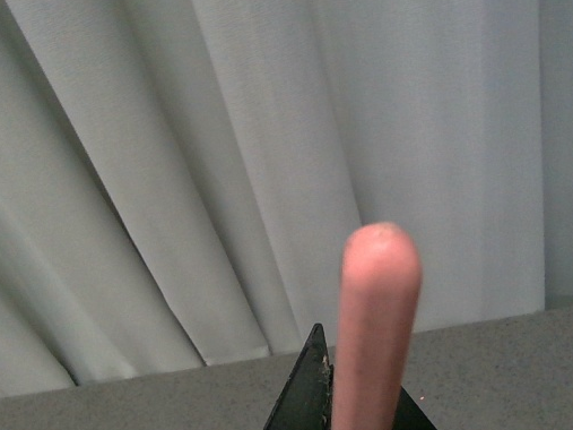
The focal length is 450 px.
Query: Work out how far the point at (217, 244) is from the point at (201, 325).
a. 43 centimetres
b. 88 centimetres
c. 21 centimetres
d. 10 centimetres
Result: d.
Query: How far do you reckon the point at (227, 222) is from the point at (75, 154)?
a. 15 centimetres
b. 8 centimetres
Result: a.
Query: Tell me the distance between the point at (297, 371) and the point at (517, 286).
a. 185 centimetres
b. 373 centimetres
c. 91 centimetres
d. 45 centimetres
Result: d.
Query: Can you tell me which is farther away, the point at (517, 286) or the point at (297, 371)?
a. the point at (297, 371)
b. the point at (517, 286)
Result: b.
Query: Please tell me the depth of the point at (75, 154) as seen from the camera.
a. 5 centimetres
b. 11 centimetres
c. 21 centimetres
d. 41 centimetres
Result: d.
